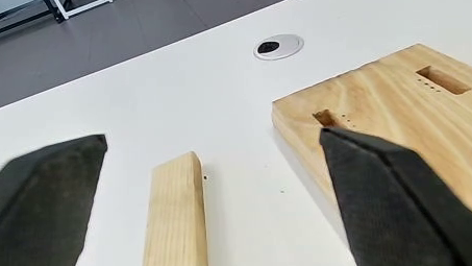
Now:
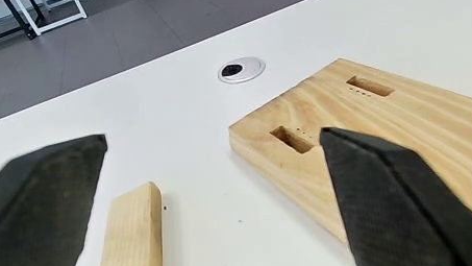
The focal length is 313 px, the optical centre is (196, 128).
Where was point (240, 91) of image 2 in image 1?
[278, 67]
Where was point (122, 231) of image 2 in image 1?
[166, 196]
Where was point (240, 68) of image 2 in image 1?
[277, 45]
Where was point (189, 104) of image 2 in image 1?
[225, 81]
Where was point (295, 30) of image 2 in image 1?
[336, 8]
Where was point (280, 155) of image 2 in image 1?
hidden
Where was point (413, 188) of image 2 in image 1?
on the gripper
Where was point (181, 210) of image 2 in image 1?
[222, 180]
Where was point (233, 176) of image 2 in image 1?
[274, 150]
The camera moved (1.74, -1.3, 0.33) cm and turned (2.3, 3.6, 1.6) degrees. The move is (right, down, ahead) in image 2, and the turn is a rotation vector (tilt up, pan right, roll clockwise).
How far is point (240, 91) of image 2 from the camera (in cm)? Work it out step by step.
Same point in image 1: (278, 67)
Lens distortion: small
Without the rotation = (278, 67) rotated by (-2.3, -3.6, -1.6) degrees = (255, 79)
Shift in x = 255 - 240 = 15 px
Pixels from centre = 255 - 196 = 59 px
Depth = (focal length × move right - pixels from centre × move ahead) / shift = (313 × 1.74 - 59 × 0.33) / 15 = (544.62 - 19.47) / 15 = 525.15 / 15 = 35.0 cm
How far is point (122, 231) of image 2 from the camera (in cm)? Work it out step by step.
Same point in image 1: (166, 196)
Lens distortion: small
Without the rotation = (166, 196) rotated by (-2.3, -3.6, -1.6) degrees = (148, 211)
Shift in x = 148 - 122 = 26 px
Pixels from centre = 148 - 196 = -48 px
Depth = (focal length × move right - pixels from centre × move ahead) / shift = (313 × 1.74 - (-48) × 0.33) / 26 = (544.62 - (-15.84)) / 26 = 560.46 / 26 = 21.6 cm
